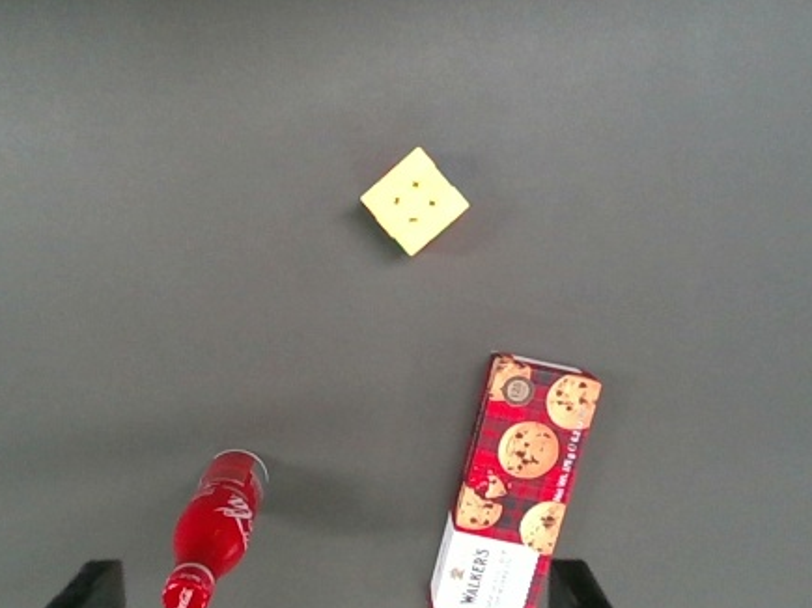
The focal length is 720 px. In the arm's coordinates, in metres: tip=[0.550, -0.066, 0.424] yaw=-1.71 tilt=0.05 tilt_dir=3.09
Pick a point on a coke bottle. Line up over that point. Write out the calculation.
Coke bottle: pixel (215, 538)
Spot straight below the gripper: (362, 295)
Offset right in the image ≈ -0.102 m
Offset up in the image ≈ -0.146 m
Image right, in the arm's axes = (cos(yaw), sin(yaw)) = (cos(-1.71), sin(-1.71)) = (-0.139, -0.990)
Image up, in the arm's axes = (-sin(yaw), cos(yaw)) = (0.990, -0.139)
Move = offset right × image right + offset up × image up = -0.102 × (-0.139, -0.990) + (-0.146) × (0.990, -0.139) = (-0.130, 0.121) m
Target = tip + move = (0.550, -0.066) + (-0.130, 0.121) = (0.420, 0.055) m
Length of the move = √((-0.130)² + 0.121²) = 0.178 m
Already lined up (within 0.02 m)? 0.178 ≥ 0.02, so no
